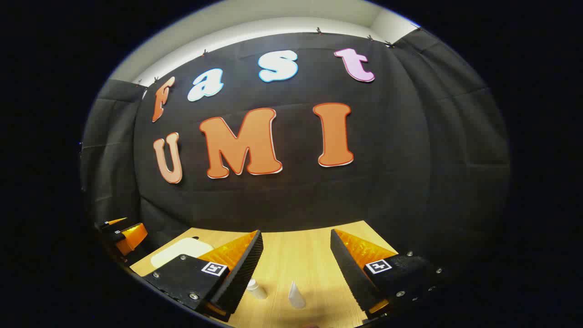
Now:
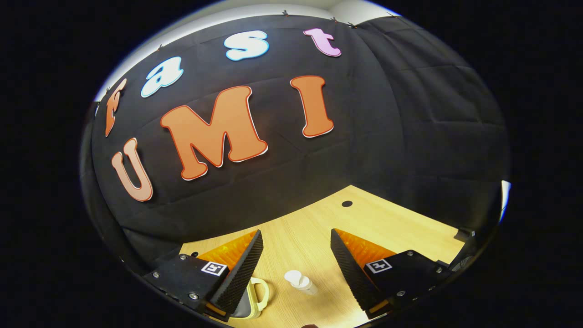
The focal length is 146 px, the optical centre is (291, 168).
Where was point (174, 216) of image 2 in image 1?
[191, 202]
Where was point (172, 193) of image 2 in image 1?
[197, 184]
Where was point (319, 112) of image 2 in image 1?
[340, 142]
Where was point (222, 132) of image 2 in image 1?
[246, 147]
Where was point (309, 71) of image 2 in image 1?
[336, 98]
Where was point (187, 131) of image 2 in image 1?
[219, 139]
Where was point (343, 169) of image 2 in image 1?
[358, 204]
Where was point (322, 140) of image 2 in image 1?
[338, 171]
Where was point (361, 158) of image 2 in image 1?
[381, 194]
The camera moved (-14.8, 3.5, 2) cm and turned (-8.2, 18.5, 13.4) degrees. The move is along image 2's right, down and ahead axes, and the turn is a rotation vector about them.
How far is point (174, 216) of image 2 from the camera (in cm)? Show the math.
In image 1: (191, 202)
Lens distortion: too large to triangulate
Depth by eye ≈ 44.9 cm
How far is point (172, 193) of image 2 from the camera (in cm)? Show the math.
In image 1: (197, 184)
Lens distortion: too large to triangulate
Depth by eye ≈ 42.8 cm
